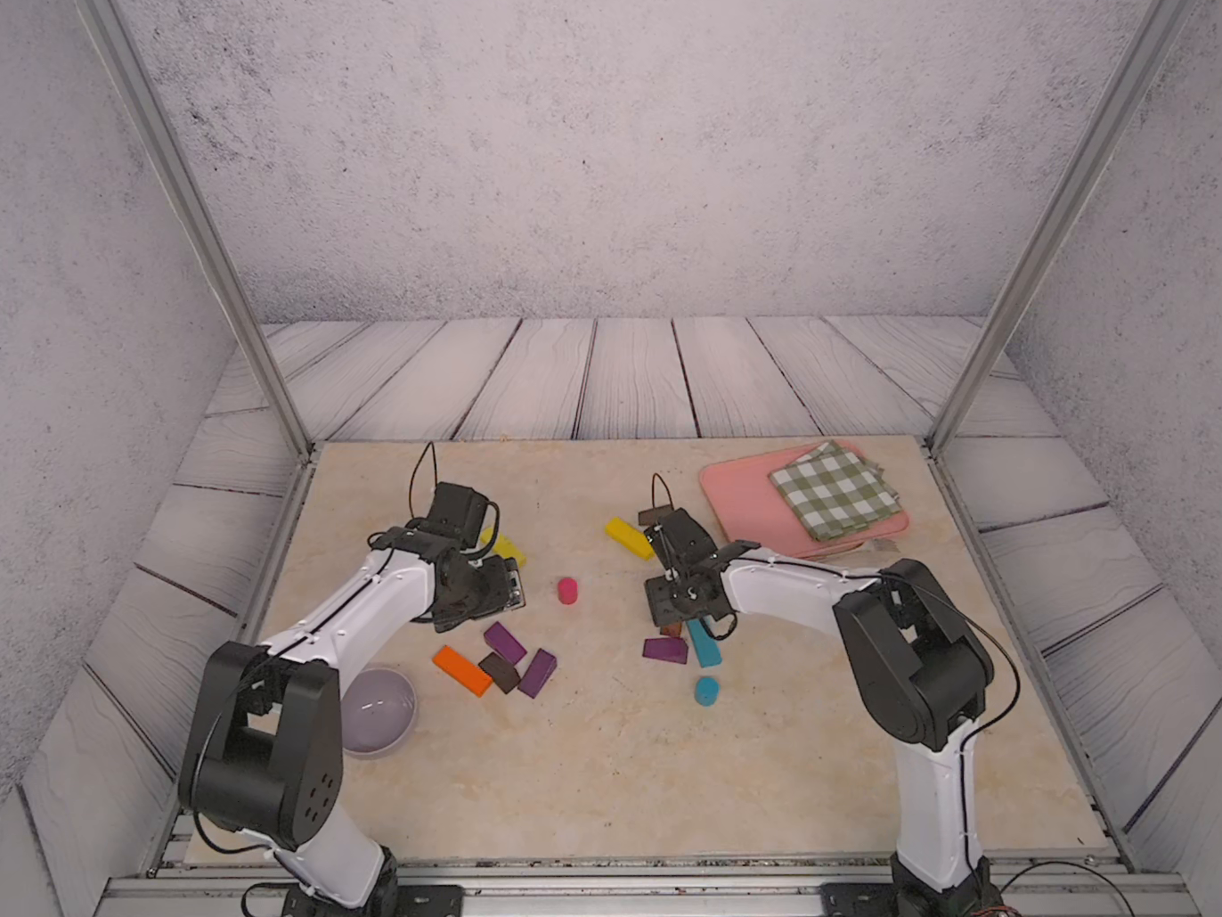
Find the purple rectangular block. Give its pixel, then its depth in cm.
(541, 670), 93.6 cm
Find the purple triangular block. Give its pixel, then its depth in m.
(501, 641), 0.973 m
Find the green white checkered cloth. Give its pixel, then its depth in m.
(836, 493), 1.139 m
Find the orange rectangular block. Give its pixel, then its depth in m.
(448, 659), 0.960 m
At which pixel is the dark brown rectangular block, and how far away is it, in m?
(502, 675), 0.932 m
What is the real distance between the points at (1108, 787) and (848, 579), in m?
0.623
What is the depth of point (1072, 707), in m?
0.944
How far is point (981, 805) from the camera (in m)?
0.832
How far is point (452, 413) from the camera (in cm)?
122.6
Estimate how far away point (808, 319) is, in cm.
108.6
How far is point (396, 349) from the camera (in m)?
1.128
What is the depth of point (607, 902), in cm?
77.0
